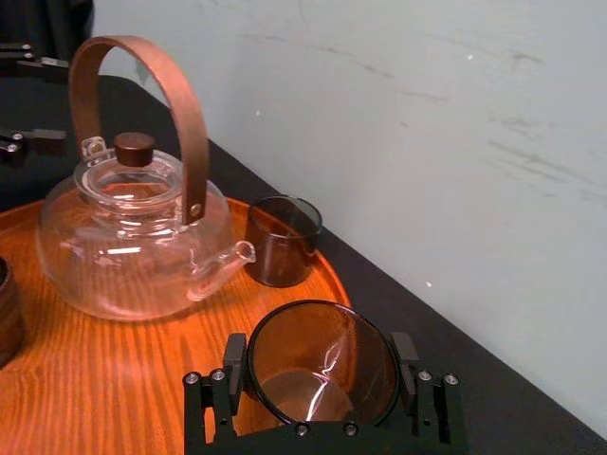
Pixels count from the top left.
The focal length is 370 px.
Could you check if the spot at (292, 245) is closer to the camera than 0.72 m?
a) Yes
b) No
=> a
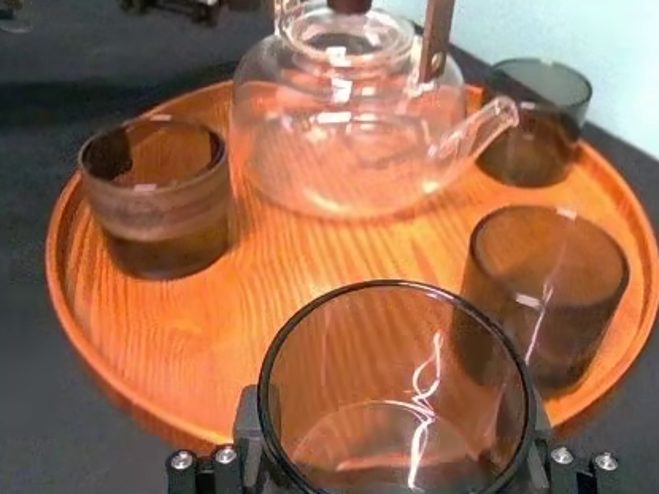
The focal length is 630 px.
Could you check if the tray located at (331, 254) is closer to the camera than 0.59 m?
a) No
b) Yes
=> b
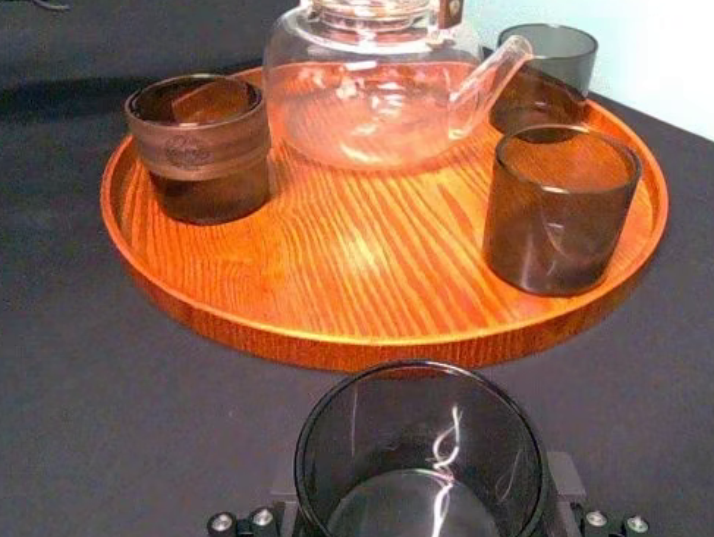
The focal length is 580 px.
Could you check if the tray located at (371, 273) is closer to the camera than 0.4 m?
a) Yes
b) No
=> a
